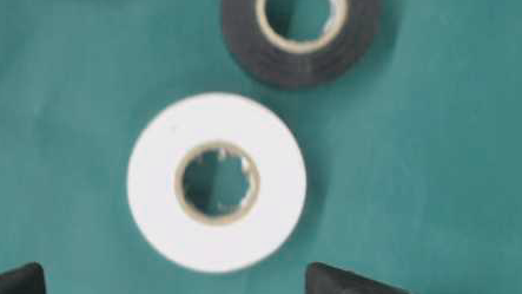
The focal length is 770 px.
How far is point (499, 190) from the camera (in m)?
0.334
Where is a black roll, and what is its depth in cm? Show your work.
Pixel: (264, 58)
Edges: (222, 23), (378, 23)
Span in pixels = 378 - 222 = 156 px
Actual span ≈ 6.3 cm
Distance from the camera = focal length * actual span / span in pixels = 770 * 6.3 / 156 = 31.1 cm
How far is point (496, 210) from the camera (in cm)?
33.6
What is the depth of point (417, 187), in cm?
33.5
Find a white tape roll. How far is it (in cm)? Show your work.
Pixel: (215, 121)
Edges: (216, 93), (216, 272)
Span in pixels = 272 - 93 = 179 px
Actual span ≈ 7.4 cm
Distance from the camera = focal length * actual span / span in pixels = 770 * 7.4 / 179 = 31.8 cm
